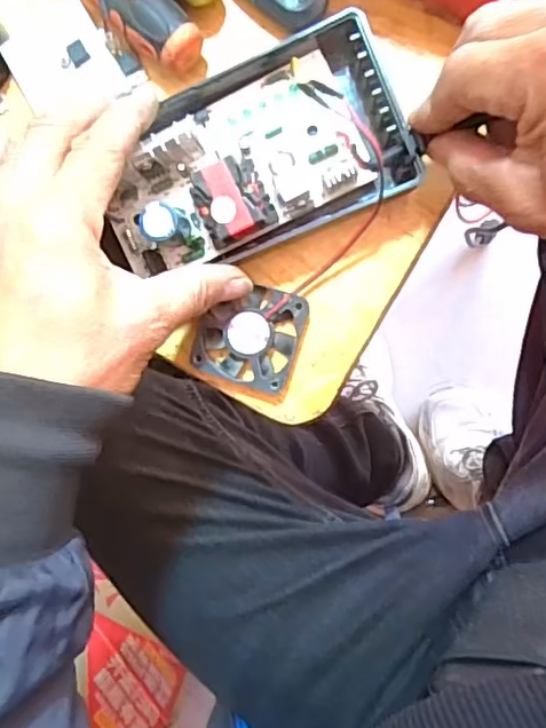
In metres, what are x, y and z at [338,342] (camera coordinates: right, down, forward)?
(0.032, -0.011, 0.337)

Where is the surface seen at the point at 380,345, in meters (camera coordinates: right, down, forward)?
(0.136, -0.024, 0.851)

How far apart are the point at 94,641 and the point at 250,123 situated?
0.510 metres

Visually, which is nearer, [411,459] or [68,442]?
[68,442]

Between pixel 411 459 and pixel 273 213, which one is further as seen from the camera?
pixel 411 459

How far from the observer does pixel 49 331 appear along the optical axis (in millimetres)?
246

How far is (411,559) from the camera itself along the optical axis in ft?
1.476

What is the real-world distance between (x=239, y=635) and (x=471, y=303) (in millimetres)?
564

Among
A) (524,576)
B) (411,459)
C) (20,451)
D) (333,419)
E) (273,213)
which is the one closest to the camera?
(20,451)

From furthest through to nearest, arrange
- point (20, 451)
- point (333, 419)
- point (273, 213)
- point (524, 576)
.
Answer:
point (333, 419)
point (524, 576)
point (273, 213)
point (20, 451)

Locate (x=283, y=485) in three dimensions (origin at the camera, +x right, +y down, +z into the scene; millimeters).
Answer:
(7, 87, 472)

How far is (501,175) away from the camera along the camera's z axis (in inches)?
9.61

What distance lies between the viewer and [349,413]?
0.706 m

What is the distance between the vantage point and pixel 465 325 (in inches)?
33.88

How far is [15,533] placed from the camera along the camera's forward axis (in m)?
0.247

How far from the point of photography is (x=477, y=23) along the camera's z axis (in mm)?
247

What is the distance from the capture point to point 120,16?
30.9cm

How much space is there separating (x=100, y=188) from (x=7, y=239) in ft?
0.138

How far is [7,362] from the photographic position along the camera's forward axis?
0.796 ft

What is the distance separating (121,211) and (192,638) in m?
0.284

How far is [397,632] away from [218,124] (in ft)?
1.083

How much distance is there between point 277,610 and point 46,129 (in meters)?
0.321

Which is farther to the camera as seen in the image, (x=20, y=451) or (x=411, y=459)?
(x=411, y=459)
